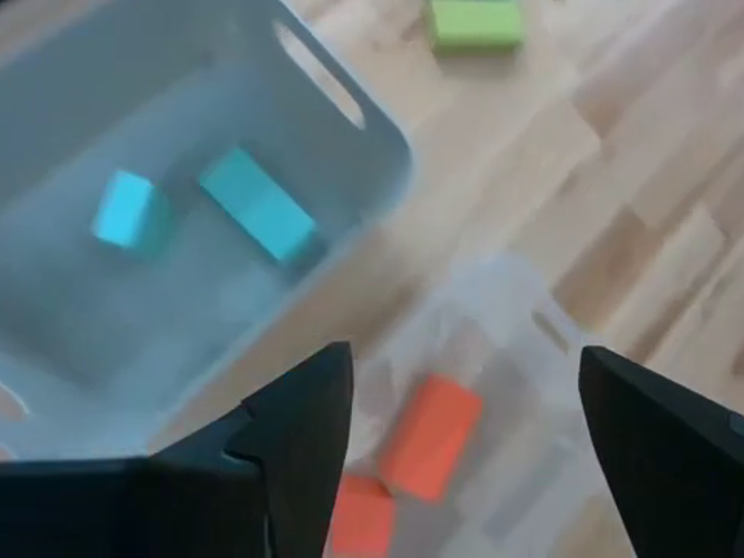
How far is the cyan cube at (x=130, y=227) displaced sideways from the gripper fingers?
left 5 in
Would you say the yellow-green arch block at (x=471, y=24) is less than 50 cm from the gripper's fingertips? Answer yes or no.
yes
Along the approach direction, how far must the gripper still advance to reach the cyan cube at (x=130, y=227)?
4 in
